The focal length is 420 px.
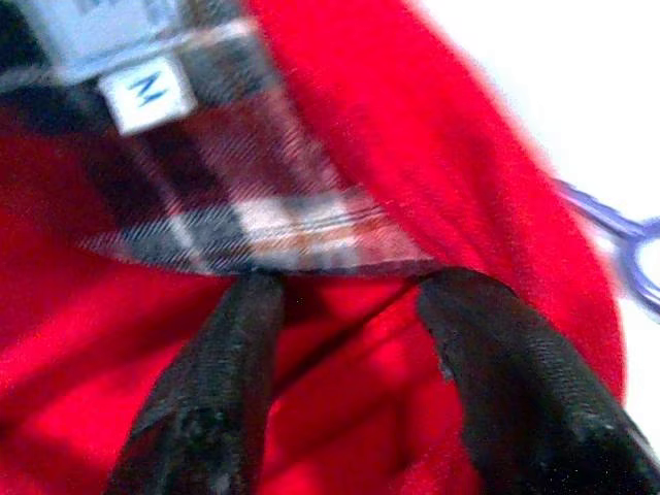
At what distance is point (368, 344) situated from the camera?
0.115 meters

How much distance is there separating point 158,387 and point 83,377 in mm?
53

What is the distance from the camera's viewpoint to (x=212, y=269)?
0.096 metres

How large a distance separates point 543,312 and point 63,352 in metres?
0.108

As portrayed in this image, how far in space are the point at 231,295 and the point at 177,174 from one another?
0.095 ft

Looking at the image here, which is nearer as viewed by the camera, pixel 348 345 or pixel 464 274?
pixel 464 274

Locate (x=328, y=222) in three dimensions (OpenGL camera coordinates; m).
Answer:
(0.000, 0.005, -0.099)

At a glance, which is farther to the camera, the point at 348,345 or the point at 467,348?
the point at 348,345

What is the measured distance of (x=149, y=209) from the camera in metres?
0.091

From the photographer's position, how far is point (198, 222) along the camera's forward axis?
0.304ft

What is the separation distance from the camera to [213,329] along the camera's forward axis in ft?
0.237

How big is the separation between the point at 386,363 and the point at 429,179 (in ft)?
0.172

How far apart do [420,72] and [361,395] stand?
82mm

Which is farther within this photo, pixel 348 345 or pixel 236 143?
pixel 348 345

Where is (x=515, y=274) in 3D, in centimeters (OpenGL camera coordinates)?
(3.7, -0.6, -8.3)

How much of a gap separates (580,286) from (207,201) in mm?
79

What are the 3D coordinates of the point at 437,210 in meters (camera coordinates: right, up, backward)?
(0.024, 0.007, -0.093)

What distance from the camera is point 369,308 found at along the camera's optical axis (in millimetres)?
110

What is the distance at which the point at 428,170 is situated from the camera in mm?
90

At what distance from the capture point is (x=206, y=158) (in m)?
0.089

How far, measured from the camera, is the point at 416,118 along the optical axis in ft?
0.274
